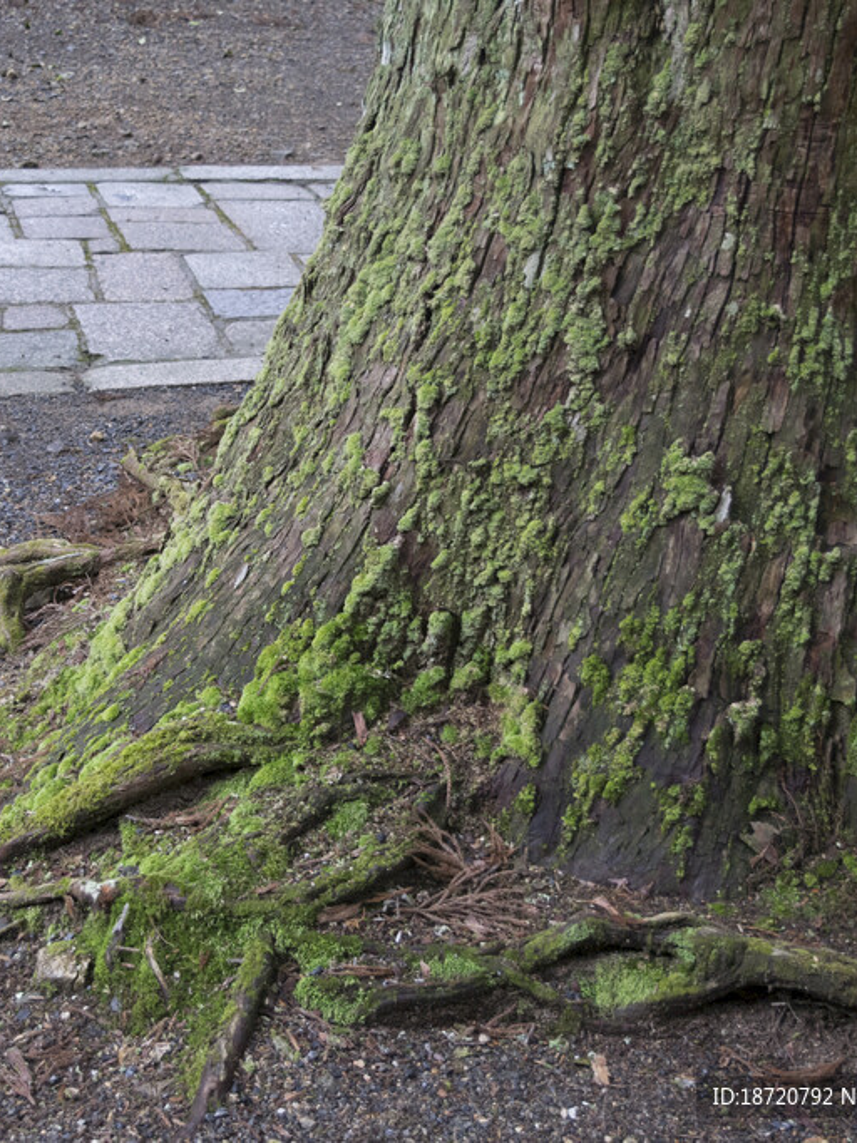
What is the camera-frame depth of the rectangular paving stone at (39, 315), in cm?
571.5
